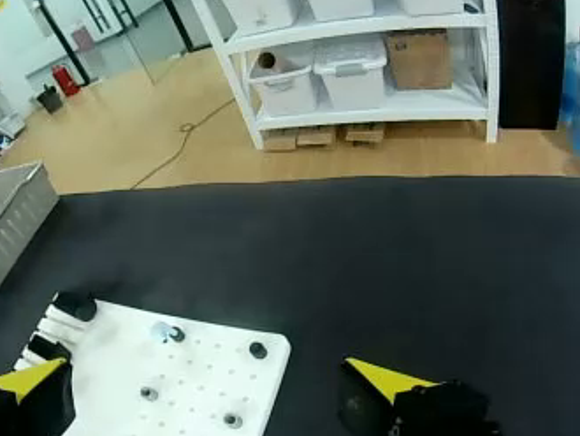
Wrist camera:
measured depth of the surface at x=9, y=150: 326.7 cm
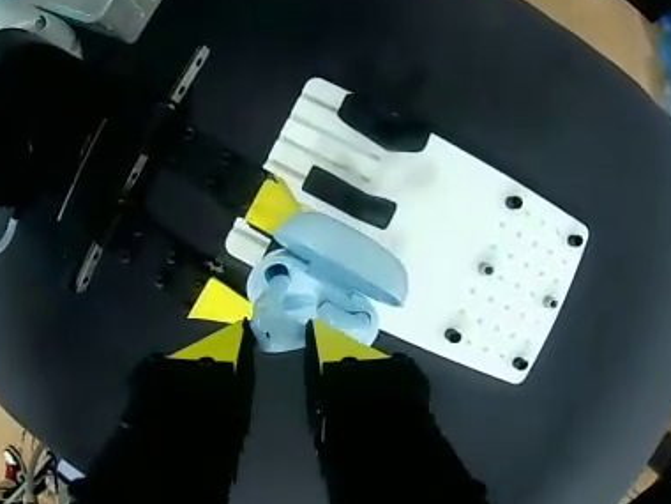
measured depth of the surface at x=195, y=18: 27.0 cm
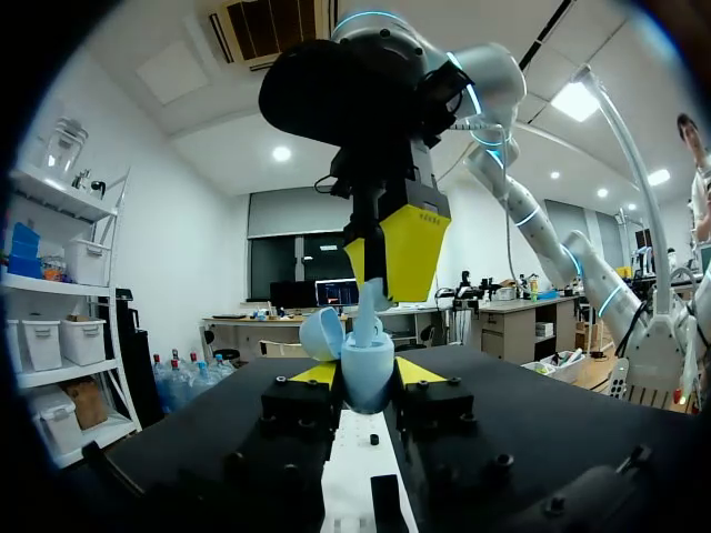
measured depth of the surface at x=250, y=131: 170.1 cm
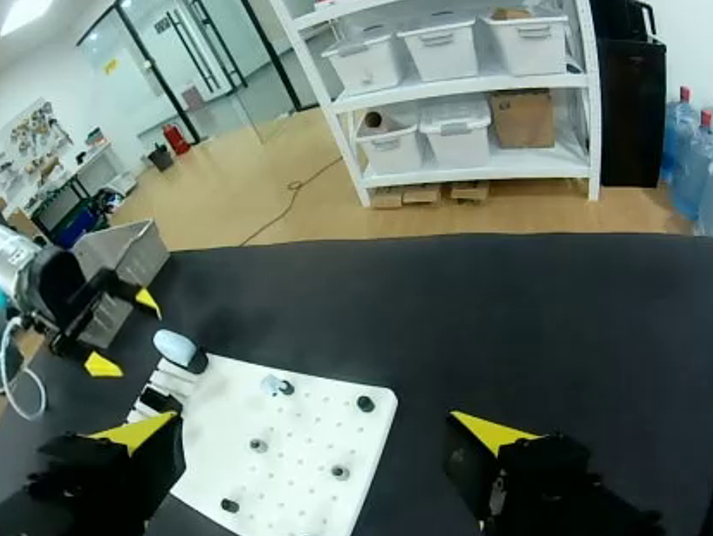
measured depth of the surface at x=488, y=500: 7.2 cm
